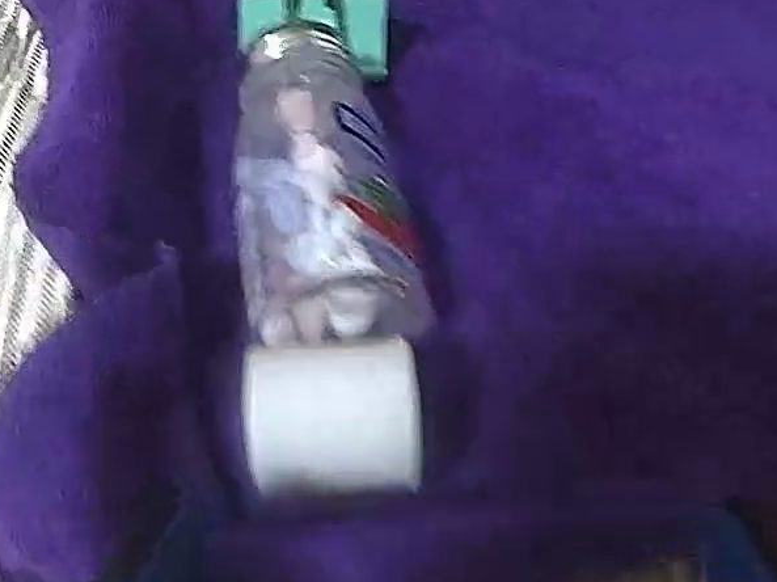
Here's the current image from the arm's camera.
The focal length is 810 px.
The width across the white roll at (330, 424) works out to 3.3 centimeters.
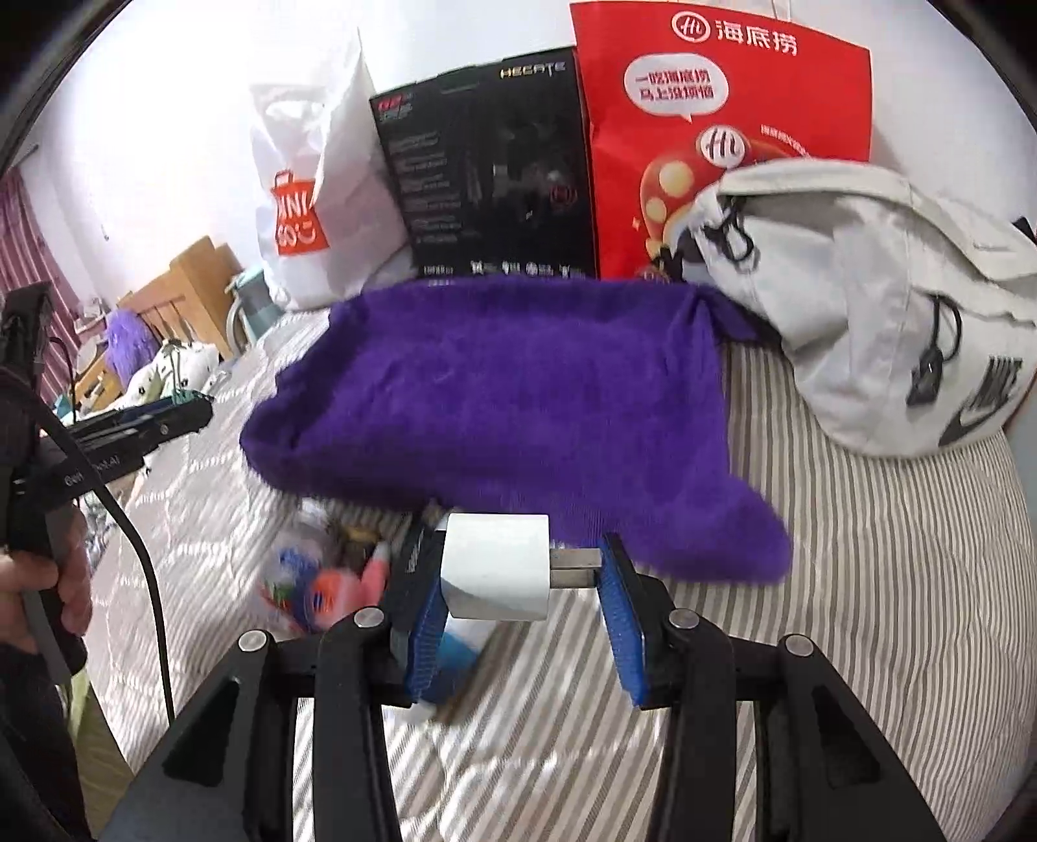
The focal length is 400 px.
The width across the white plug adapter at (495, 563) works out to 2.8 centimeters.
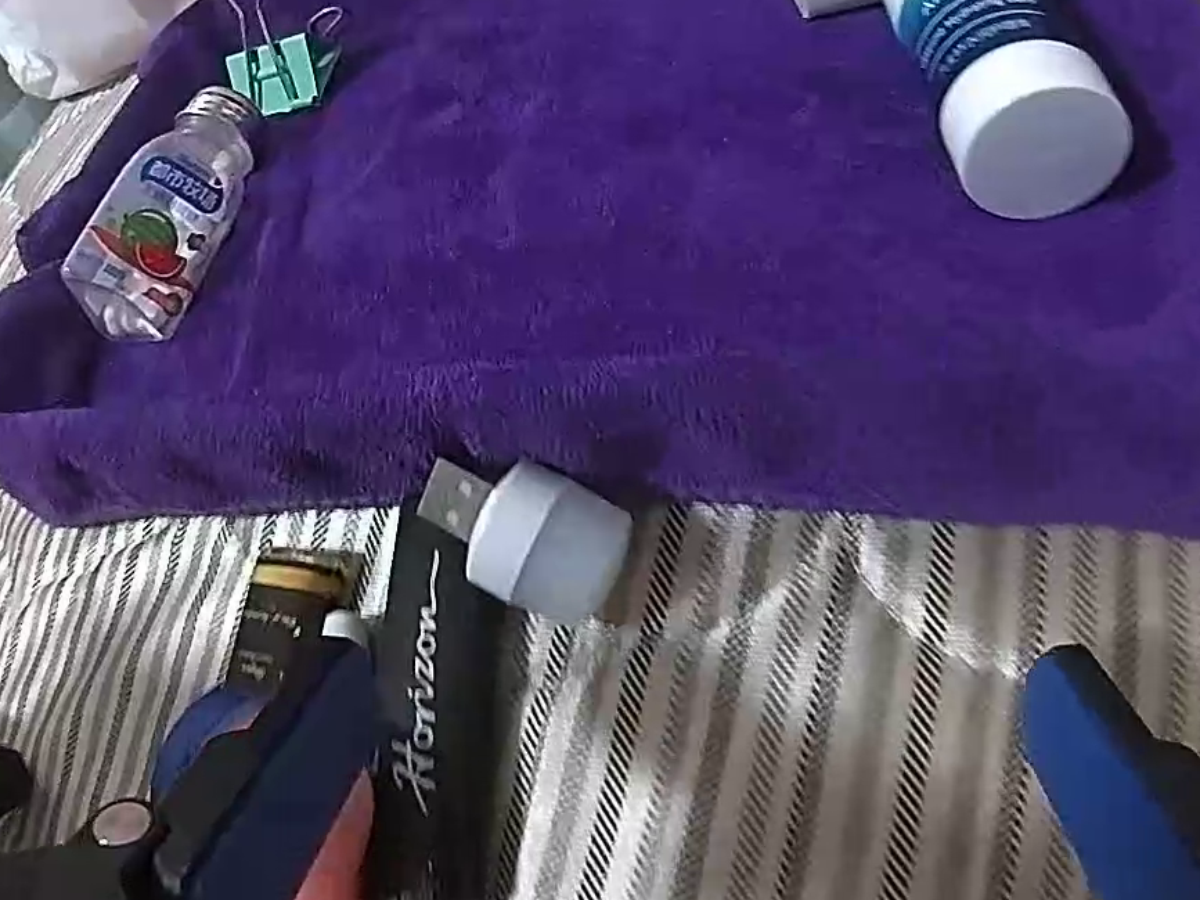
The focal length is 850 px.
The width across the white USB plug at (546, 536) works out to 2.2 centimeters.
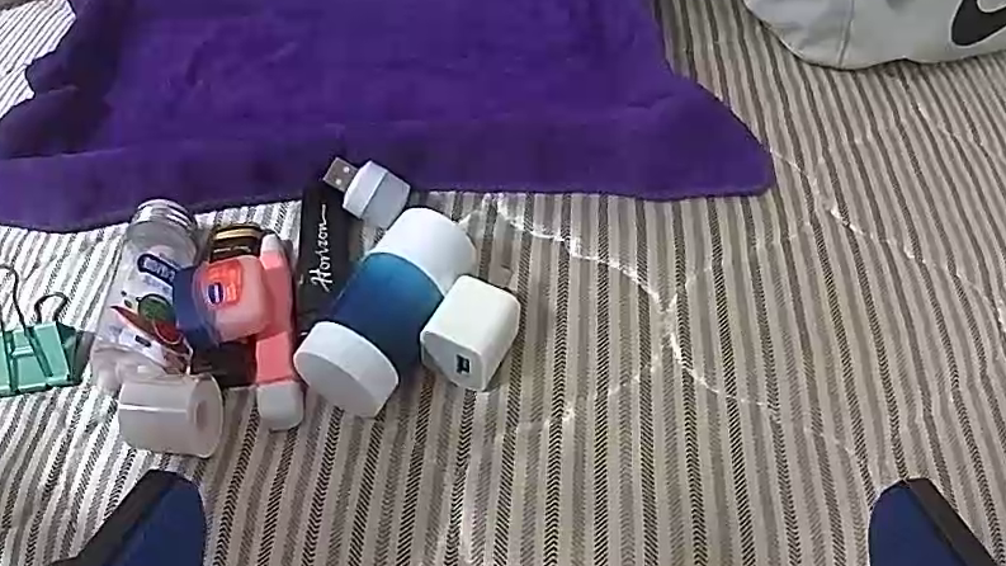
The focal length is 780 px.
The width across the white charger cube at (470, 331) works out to 2.9 centimeters.
